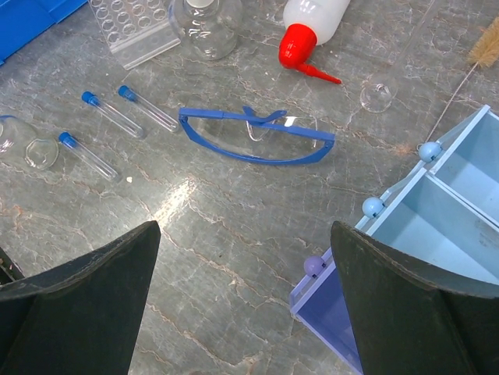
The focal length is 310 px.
(1) Tapping the small flask at (205,23) on its right side as the camera sees it: will that move the small flask at (205,23) away from the red-nozzled squeeze bottle at (310,19)?
Solution: yes
(2) From the camera's own point of view, is the light blue organizer at (437,215) toward its left or right?
Solution: right
(3) Once the picture is given a quarter turn to the right, is the small flask at (205,23) positioned lower or higher than the red-nozzled squeeze bottle at (310,19)?
Solution: higher
(4) In which direction, right or left, would the light blue organizer at (437,215) travel across the frame if it were taken away from the middle?
Solution: right
